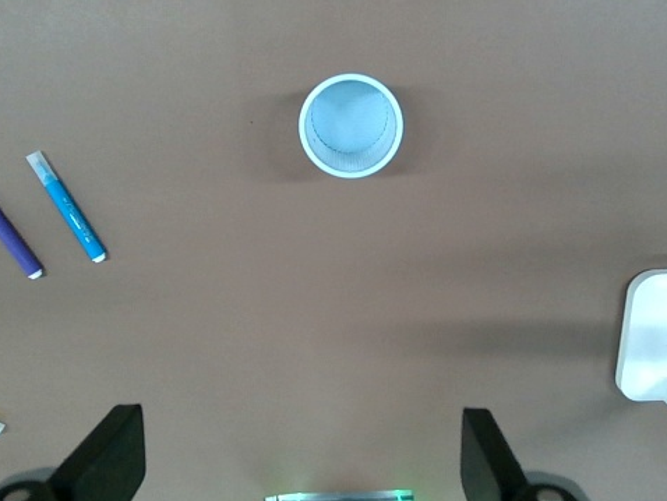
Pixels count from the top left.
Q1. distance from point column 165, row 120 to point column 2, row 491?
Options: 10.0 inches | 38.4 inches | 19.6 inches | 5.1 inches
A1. 19.6 inches

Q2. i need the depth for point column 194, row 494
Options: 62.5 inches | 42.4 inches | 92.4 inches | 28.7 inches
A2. 28.7 inches

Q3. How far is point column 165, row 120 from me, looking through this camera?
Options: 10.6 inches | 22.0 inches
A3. 22.0 inches

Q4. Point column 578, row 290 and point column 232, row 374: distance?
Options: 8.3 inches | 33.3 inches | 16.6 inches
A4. 16.6 inches

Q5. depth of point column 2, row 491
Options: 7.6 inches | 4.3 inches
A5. 4.3 inches

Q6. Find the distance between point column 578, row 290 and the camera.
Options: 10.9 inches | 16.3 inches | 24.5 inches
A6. 24.5 inches

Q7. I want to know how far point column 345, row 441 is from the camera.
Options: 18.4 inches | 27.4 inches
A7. 27.4 inches

